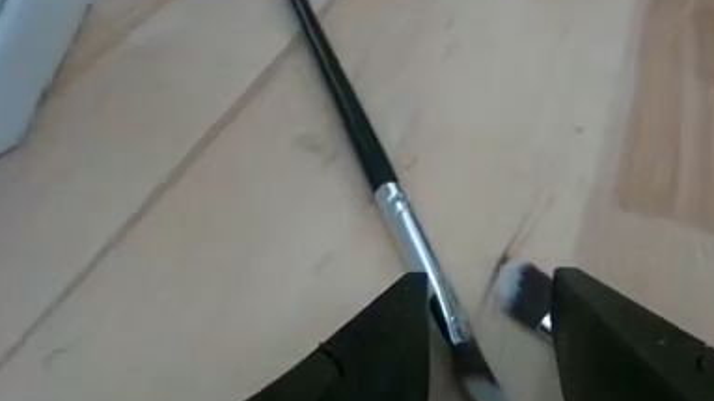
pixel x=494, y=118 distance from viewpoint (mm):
140
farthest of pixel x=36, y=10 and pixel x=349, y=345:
pixel x=36, y=10
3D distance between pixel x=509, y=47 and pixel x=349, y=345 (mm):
110
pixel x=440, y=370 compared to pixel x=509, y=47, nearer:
pixel x=440, y=370
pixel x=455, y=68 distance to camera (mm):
153
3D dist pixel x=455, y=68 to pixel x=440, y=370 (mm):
82
